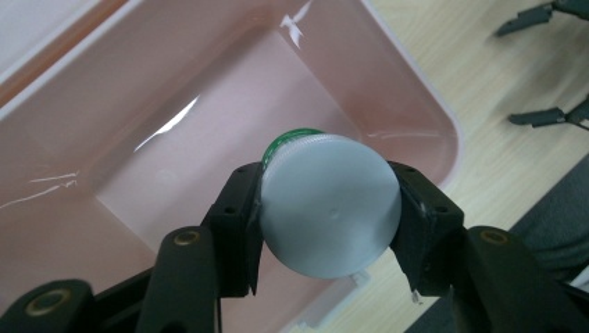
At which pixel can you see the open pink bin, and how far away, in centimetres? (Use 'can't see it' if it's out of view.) (172, 117), 24.8 centimeters
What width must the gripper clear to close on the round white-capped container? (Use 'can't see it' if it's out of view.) That'd be about 4.3 centimeters.
